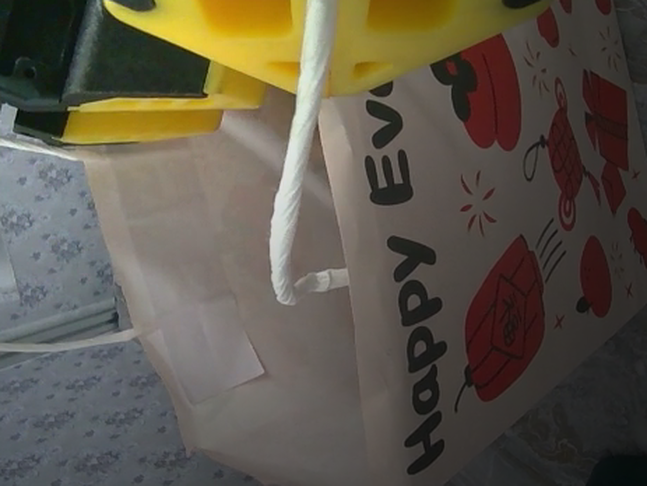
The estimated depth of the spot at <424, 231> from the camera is 15.2 centimetres.
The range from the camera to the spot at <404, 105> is 14.8 centimetres.
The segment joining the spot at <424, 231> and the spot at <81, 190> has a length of 84.2 centimetres.
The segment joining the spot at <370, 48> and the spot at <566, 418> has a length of 38.8 centimetres.
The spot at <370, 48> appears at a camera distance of 7.4 centimetres.
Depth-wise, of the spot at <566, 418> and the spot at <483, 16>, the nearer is the spot at <483, 16>.
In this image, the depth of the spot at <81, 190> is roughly 88.3 centimetres.
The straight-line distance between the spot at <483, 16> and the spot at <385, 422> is 10.7 centimetres.
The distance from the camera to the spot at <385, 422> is 14.3 centimetres.
